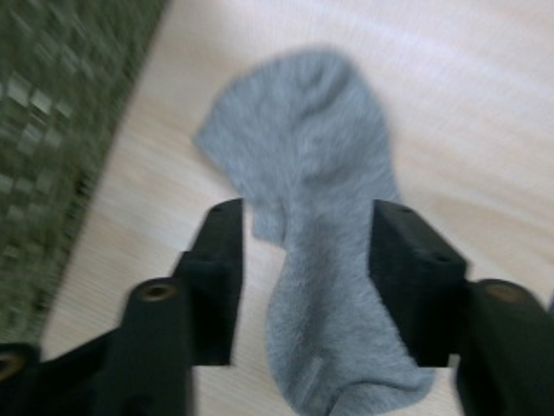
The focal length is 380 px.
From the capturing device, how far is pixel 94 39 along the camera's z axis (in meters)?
0.124

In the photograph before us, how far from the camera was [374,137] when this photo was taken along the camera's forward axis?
14.8cm

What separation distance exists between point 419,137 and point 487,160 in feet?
0.090

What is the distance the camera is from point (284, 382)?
6.38 inches

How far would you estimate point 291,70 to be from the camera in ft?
0.470

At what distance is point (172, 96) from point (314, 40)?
0.207ft

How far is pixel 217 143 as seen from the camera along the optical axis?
15.2cm

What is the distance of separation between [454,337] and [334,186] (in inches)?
3.33

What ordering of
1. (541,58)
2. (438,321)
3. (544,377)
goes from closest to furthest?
(544,377), (438,321), (541,58)

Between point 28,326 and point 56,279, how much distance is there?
0.072 ft

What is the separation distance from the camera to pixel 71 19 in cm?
11.2

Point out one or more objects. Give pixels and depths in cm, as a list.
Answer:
- grey sock (324, 252): 15.5 cm

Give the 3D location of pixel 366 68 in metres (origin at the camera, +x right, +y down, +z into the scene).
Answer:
(0.035, -0.055, 0.149)

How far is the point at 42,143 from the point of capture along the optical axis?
121 mm

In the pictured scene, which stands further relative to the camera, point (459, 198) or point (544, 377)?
point (459, 198)

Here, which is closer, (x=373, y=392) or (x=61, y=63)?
(x=61, y=63)

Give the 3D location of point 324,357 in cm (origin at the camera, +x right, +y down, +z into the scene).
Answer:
(2.0, 6.4, 16.1)

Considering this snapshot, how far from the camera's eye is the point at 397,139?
0.150m
